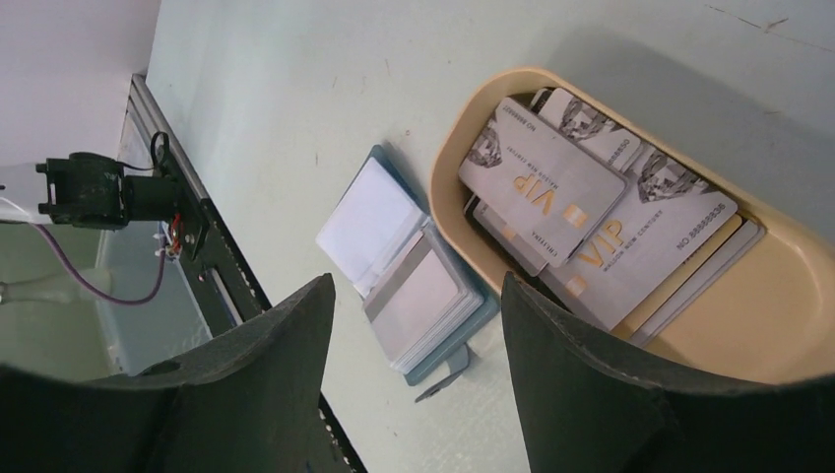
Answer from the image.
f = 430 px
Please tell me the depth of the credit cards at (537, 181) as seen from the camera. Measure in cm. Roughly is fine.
22

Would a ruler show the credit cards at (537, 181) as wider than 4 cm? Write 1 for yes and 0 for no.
1

